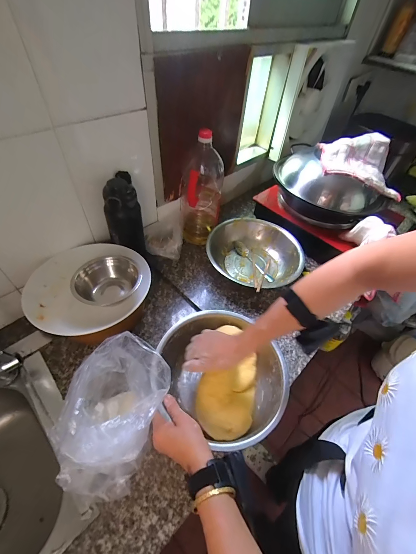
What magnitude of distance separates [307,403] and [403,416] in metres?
1.214

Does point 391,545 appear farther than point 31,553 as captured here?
No

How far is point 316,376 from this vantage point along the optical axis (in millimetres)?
1344

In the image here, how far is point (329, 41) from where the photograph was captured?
33.32 inches

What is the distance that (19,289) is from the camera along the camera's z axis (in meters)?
0.574

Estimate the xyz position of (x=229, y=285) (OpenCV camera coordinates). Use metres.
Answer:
(0.060, 0.026, 0.714)

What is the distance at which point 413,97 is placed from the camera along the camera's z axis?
111.4 centimetres

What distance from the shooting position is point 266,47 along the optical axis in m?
0.696

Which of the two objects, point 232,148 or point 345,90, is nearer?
point 232,148

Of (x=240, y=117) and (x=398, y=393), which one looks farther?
(x=240, y=117)

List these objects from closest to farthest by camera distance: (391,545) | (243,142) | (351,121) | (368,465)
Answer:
(391,545) < (368,465) < (243,142) < (351,121)

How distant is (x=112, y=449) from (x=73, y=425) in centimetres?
7.9

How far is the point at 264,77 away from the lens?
778mm

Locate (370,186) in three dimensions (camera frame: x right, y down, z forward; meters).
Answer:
(0.454, -0.253, 0.699)

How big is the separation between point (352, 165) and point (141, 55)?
0.588 meters

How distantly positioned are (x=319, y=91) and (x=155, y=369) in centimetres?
114.0

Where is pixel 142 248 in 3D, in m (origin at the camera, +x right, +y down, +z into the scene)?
(-0.166, -0.072, 0.628)

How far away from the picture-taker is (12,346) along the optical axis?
570 mm

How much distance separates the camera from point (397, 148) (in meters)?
0.980

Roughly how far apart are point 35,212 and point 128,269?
0.814ft

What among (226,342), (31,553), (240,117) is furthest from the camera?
(240,117)

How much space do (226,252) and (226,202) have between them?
292mm

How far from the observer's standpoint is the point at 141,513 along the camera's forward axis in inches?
16.19
